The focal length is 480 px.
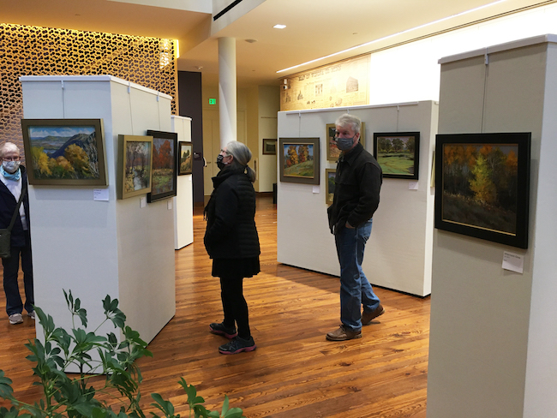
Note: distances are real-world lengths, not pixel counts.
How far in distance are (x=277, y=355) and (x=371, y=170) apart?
192 cm

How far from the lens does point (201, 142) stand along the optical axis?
48.5 feet

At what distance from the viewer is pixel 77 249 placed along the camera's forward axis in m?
4.03

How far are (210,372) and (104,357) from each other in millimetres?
3192

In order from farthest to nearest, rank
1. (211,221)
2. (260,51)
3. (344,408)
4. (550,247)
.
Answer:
(260,51)
(211,221)
(344,408)
(550,247)

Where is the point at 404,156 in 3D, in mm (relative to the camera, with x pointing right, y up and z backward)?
(1577, 658, -6023)

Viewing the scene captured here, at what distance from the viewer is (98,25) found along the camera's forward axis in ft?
34.0

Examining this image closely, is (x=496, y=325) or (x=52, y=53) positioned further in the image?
(x=52, y=53)

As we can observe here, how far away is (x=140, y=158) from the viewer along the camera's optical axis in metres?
4.31

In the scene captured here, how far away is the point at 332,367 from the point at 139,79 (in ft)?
31.3

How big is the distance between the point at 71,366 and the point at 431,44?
908 cm

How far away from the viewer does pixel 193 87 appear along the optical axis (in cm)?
1474

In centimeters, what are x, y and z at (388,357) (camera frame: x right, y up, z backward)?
(100, -135, -439)

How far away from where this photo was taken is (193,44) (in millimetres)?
11250

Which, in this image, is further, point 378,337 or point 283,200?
point 283,200

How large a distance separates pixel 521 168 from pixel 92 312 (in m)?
3.42

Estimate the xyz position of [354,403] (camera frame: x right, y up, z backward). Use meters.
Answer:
(0.57, -1.46, -3.61)

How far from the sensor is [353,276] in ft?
15.4

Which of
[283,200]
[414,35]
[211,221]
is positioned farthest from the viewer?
[414,35]

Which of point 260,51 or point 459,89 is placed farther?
point 260,51

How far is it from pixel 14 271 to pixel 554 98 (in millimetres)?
5281

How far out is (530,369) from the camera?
2416 mm

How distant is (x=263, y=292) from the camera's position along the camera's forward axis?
6.34 m
